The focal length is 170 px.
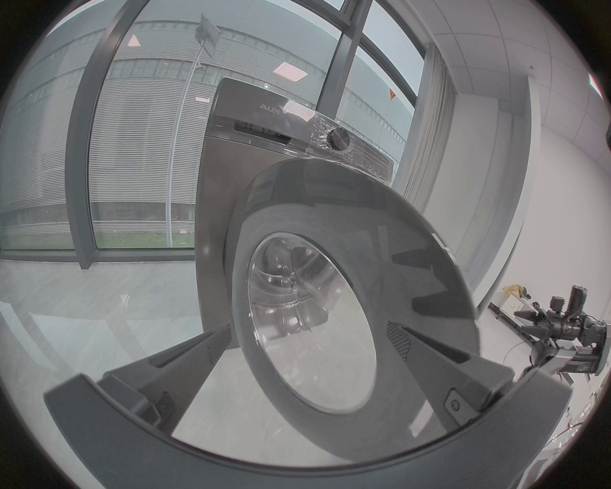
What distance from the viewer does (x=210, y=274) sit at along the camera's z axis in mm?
377

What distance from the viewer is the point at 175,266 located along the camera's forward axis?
0.87 m

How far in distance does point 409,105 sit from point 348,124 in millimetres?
1068

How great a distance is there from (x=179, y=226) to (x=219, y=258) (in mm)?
810

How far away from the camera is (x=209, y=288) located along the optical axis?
0.39m

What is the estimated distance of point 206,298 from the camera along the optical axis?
0.40m

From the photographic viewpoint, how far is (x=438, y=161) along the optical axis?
175.9 centimetres

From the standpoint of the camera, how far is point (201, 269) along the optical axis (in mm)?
360

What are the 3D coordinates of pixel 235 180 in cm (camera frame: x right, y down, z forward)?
(-14.0, -12.9, 30.9)

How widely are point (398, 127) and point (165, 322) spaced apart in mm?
2386

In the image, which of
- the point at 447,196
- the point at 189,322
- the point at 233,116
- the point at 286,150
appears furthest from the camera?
the point at 447,196

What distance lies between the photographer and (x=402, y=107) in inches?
50.39

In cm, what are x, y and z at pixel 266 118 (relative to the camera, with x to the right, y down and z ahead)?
(-7.2, -24.2, 26.8)

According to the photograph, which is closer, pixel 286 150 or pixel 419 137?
pixel 286 150

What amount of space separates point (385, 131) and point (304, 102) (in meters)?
0.87

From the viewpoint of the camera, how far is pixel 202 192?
0.942 feet

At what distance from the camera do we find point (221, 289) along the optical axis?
16.20 inches

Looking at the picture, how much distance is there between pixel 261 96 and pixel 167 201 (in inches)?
36.20

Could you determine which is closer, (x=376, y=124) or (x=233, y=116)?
(x=233, y=116)

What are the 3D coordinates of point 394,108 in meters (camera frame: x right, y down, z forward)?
(0.892, -1.344, 1.227)

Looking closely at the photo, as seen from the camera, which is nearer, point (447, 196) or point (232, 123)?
point (232, 123)

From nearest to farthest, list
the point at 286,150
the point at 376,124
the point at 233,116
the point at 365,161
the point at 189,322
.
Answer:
the point at 233,116 → the point at 286,150 → the point at 365,161 → the point at 189,322 → the point at 376,124

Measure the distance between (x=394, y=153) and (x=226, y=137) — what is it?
6.137 ft
